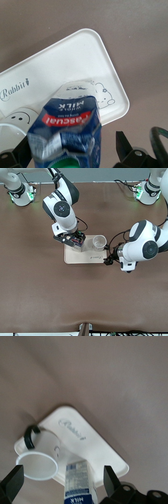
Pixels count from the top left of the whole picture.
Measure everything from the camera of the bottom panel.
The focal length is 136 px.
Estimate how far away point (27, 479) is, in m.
0.472
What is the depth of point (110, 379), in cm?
28.8
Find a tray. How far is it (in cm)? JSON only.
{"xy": [99, 448], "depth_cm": 38.7}
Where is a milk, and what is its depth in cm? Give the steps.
Position in the image: (78, 484)
Endpoints: (65, 482), (93, 482)
Size in pixels = 93 - 65 = 28 px
True size: about 7.6 cm
Depth = focal length * true size / size in pixels = 136 * 7.6 / 28 = 36.9 cm
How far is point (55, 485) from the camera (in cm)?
48.9
